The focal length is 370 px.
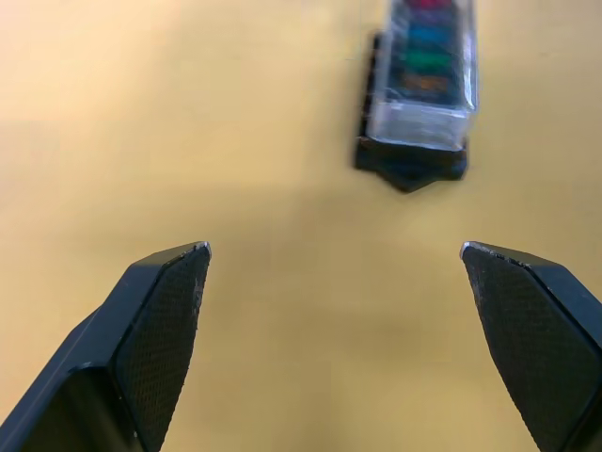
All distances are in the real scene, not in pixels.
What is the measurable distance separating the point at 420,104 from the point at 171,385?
0.460 ft

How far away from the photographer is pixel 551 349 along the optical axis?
67mm

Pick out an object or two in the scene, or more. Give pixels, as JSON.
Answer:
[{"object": "clear cover", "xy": [423, 66]}]

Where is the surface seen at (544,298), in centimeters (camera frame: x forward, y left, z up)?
(6.9, -4.5, -1.4)

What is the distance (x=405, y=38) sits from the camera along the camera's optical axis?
0.18 m

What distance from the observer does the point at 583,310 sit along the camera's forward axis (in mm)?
64

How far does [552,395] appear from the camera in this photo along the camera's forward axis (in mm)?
68

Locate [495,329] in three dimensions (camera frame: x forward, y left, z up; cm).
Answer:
(8.9, -4.6, -2.5)

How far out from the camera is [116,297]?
0.220ft

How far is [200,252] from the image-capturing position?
97mm

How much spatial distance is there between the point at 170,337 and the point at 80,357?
2.0cm

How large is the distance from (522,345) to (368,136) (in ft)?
0.41

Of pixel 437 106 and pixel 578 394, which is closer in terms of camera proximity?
pixel 578 394

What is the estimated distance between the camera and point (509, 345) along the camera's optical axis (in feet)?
0.27

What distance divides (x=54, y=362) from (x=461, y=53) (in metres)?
0.19

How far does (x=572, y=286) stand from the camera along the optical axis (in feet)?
0.23

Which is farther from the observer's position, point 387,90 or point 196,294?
point 387,90
